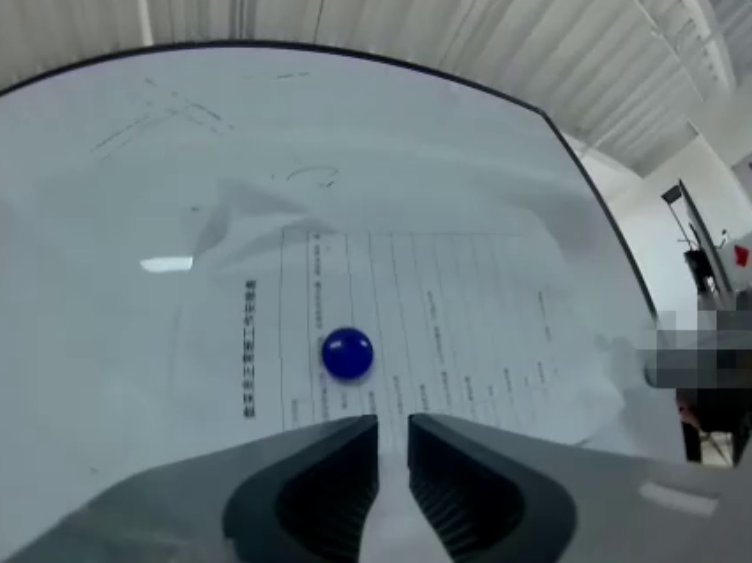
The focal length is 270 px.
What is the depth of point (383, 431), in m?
0.143
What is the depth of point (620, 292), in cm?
27.2
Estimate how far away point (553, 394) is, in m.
0.183
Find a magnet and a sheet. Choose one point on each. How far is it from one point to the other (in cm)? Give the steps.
Magnet: pixel (346, 353), depth ≈ 15.2 cm
Sheet: pixel (412, 316), depth ≈ 17.9 cm
Gap in the image plane ≈ 4.5 cm
Depth gap = 17.9 - 15.2 = 2.7 cm
Total distance = √(gap in the image plane² + depth gap²) = √(4.5² + 2.7²) = 5.2 cm
